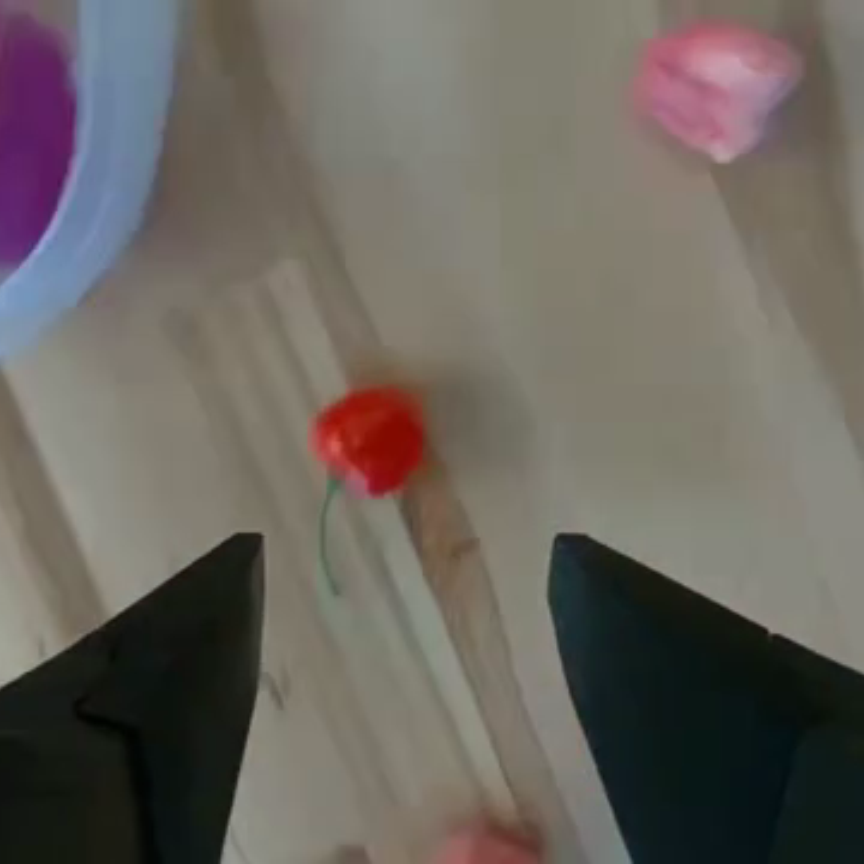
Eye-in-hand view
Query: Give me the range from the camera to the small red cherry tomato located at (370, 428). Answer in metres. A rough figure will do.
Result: 0.17m
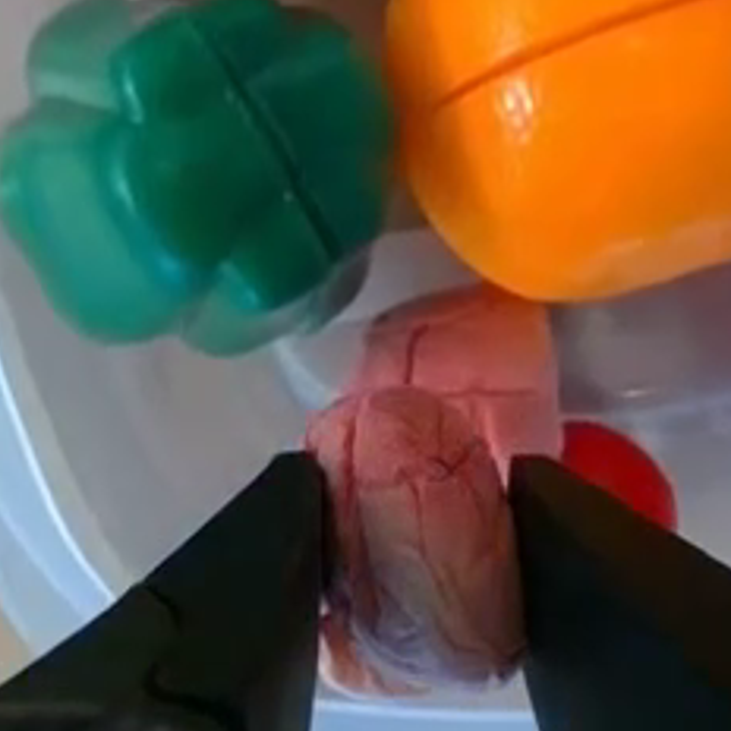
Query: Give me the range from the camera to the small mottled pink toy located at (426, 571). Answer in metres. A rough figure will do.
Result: 0.09m
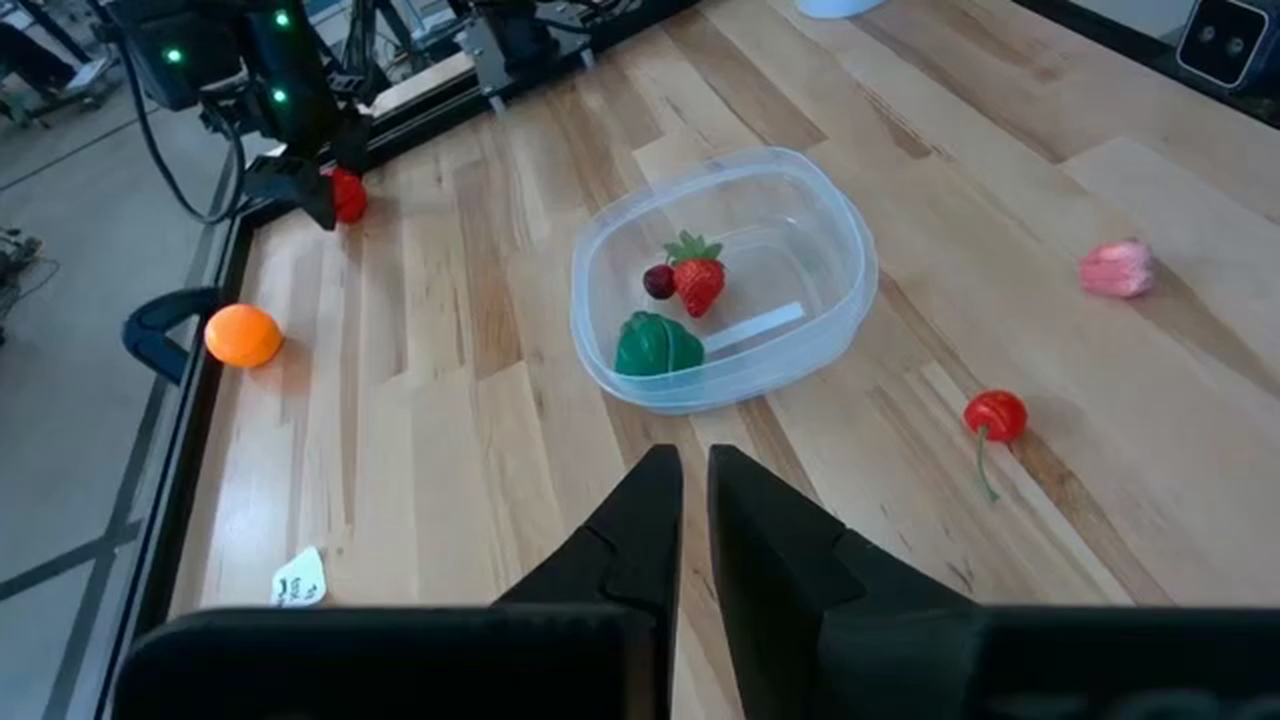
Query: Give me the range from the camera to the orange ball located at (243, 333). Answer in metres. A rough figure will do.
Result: 0.52m
